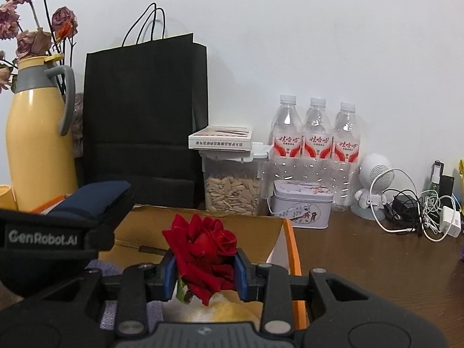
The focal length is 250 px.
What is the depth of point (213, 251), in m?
0.125
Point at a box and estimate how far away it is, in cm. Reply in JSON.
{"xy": [301, 202], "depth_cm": 39.8}
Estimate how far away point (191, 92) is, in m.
0.397
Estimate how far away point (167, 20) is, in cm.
46.3
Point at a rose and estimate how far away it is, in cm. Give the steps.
Pixel: (204, 249)
Opposite edges: (178, 268), (233, 233)
Apparent size = sqrt((233 - 178)**2 + (268 - 233)**2) = 65 px
Physical size ~ 3.5 cm
Distance from the camera = focal length * physical size / apparent size = 250 * 3.5 / 65 = 13.5 cm
